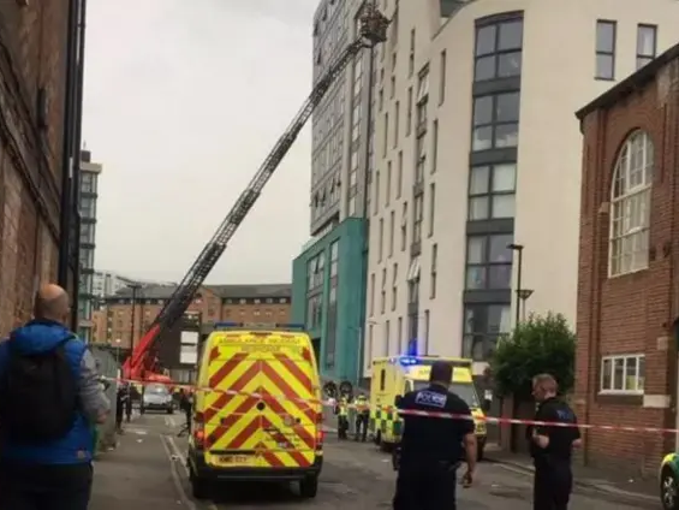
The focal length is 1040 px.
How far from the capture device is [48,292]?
4788mm

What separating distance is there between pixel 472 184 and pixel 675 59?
22680 millimetres

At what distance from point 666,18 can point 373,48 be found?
77.8 feet

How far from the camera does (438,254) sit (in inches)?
1832

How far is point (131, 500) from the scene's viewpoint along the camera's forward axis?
14076 mm

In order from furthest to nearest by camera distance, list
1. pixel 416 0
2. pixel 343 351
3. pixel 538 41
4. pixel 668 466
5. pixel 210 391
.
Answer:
1. pixel 343 351
2. pixel 416 0
3. pixel 538 41
4. pixel 668 466
5. pixel 210 391

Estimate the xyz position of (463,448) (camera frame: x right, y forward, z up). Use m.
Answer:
(0.95, 7.95, -1.48)

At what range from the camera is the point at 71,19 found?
43.5 ft

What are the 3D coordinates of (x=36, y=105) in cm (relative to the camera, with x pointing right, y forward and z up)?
(-289, 985, 143)

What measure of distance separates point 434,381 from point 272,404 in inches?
241

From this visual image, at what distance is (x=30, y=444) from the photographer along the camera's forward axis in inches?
180

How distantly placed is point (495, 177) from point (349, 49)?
23504mm

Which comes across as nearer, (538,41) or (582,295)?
(582,295)

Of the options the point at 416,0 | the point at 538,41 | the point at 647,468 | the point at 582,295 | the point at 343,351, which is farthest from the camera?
the point at 343,351

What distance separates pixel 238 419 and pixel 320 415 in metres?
1.11

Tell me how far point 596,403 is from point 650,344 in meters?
3.37

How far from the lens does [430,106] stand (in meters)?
49.3

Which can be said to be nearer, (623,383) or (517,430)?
(623,383)

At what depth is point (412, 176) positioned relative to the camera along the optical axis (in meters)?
52.5

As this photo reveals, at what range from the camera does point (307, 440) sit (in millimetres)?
13857

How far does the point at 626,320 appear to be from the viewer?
24841mm

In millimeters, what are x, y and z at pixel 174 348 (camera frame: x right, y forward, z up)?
(-8098, 50887, -4581)

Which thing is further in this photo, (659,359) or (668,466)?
(659,359)
